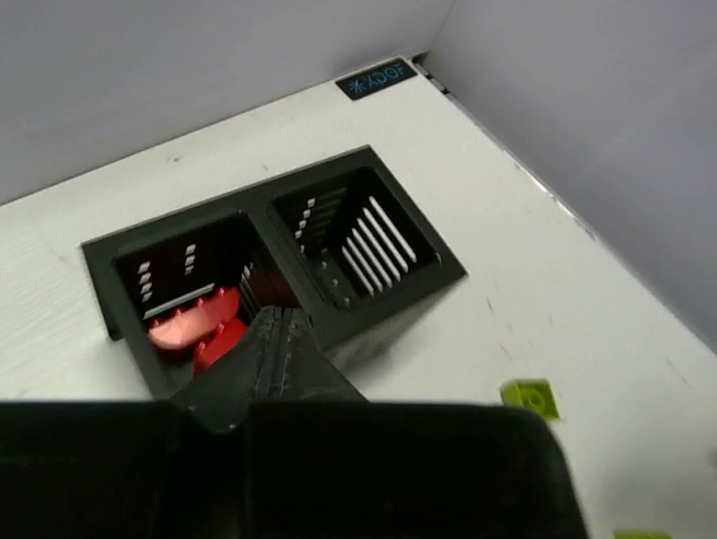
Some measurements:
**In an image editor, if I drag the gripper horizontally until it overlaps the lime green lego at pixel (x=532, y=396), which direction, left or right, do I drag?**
Right

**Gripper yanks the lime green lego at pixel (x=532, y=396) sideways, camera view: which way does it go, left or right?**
Left

